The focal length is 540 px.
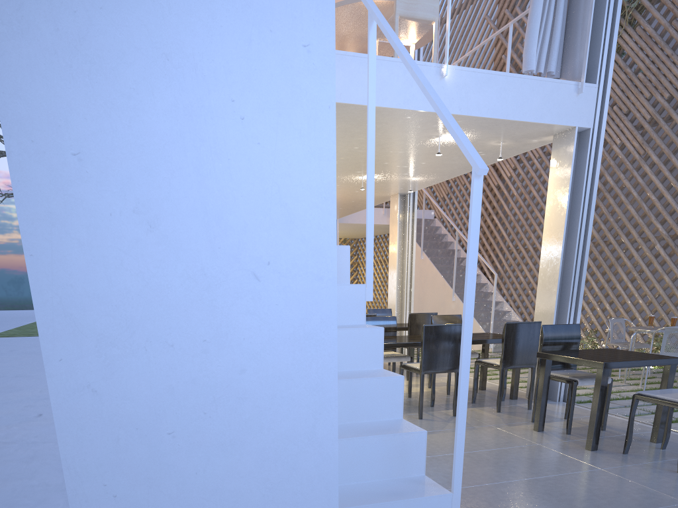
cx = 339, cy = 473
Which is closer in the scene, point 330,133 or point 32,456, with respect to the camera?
point 330,133

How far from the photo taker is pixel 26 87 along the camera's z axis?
294 mm

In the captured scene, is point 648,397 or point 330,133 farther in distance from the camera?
point 648,397

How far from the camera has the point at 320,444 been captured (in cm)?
41

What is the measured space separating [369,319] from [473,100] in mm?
1079

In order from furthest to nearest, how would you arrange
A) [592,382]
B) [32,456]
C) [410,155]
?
1. [410,155]
2. [592,382]
3. [32,456]

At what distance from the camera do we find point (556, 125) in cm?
236

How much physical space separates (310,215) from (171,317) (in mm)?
114

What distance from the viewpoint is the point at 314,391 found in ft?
1.30

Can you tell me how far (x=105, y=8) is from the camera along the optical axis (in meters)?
0.29

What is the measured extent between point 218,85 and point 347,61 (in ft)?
7.02

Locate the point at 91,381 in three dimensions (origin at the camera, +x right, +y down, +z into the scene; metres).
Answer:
(-0.16, -0.06, 0.35)

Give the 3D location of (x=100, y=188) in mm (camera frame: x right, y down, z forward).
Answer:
(-139, -166, 318)

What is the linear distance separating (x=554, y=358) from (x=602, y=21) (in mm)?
1502

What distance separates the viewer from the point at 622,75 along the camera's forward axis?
400cm

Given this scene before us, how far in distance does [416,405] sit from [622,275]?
2626 mm

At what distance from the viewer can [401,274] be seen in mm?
4320

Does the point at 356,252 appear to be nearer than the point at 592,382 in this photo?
No

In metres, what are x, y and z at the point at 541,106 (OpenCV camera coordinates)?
(0.86, -1.55, 2.31)

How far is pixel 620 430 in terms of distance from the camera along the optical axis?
2.25 m

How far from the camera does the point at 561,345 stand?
7.55 ft

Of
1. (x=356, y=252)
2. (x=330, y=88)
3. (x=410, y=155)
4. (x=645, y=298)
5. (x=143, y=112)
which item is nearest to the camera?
(x=143, y=112)

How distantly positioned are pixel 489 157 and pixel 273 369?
3167 millimetres
